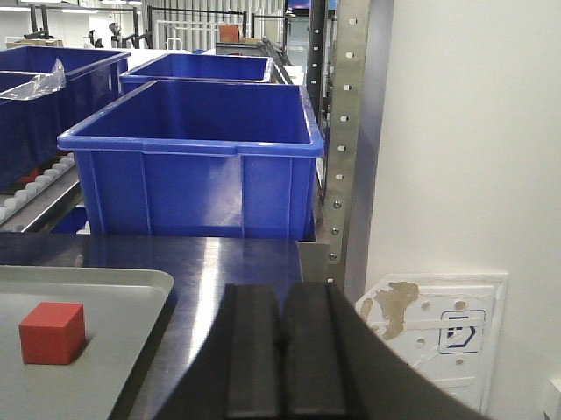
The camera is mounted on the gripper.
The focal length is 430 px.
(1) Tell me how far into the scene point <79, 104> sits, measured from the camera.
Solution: 106.4 centimetres
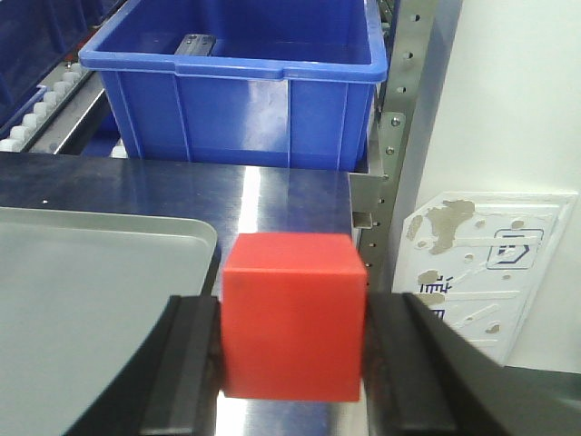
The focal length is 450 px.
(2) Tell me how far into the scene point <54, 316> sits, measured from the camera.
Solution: 36.5 centimetres
